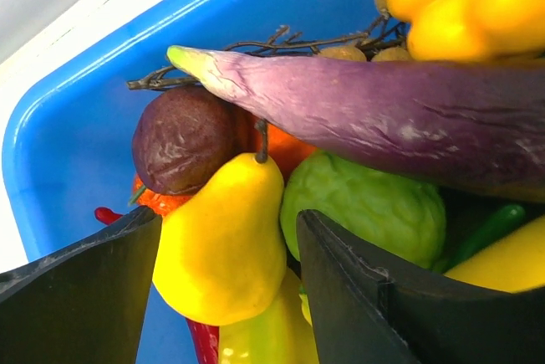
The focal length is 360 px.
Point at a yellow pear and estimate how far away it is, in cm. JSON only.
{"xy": [220, 261], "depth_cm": 15.7}
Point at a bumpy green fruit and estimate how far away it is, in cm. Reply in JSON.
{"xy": [385, 205], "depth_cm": 13.8}
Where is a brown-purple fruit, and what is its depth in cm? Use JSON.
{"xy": [191, 135], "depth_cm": 16.6}
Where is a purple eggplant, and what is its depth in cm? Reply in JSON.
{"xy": [476, 128], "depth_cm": 10.4}
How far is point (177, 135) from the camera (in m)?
0.167
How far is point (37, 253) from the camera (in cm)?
18.0
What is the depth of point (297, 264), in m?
0.187
